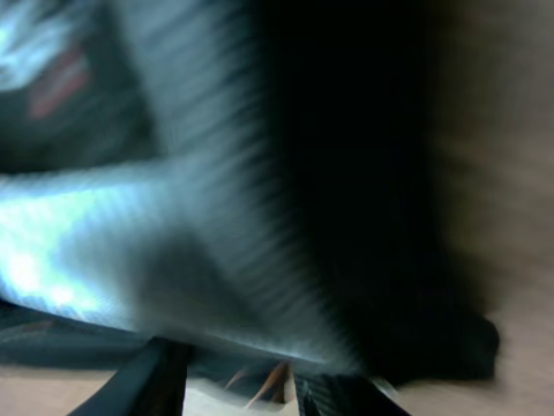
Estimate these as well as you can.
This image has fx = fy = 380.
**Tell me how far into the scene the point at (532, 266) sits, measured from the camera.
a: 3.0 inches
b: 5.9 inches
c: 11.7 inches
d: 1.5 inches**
a

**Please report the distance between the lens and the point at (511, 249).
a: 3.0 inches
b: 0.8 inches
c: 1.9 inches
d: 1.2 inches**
a

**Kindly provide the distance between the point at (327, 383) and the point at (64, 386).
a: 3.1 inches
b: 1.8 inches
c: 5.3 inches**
c

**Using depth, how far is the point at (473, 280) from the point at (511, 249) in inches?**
0.4 inches

